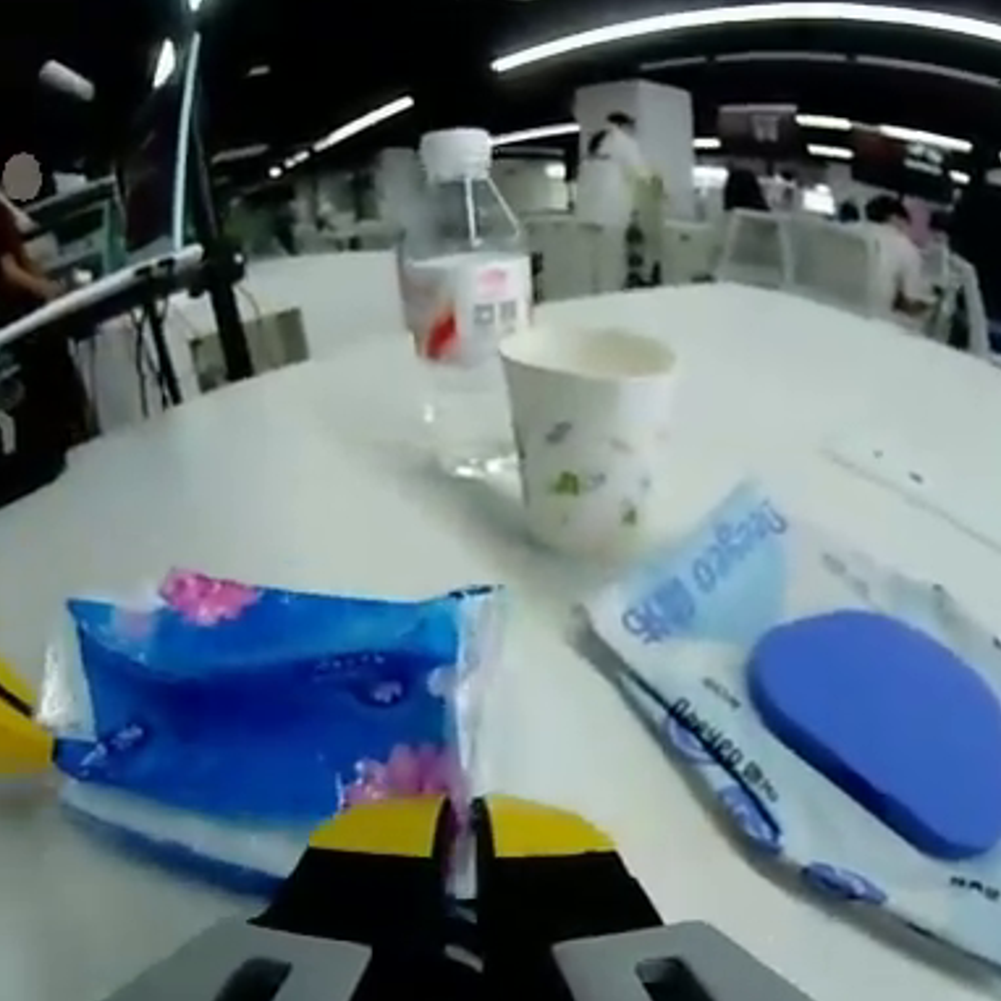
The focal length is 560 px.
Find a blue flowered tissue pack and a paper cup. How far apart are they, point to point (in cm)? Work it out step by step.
Blue flowered tissue pack: at (224, 714), depth ≈ 13.9 cm
Paper cup: at (590, 396), depth ≈ 17.6 cm
Difference in the image plane ≈ 14.5 cm
Depth difference = 17.6 - 13.9 = 3.7 cm
Distance = sqrt(difference in the image plane^2 + depth difference^2) = sqrt(14.5^2 + 3.7^2) = 15.0 cm
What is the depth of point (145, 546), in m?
0.275
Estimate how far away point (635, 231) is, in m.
2.852
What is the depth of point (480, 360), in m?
0.245
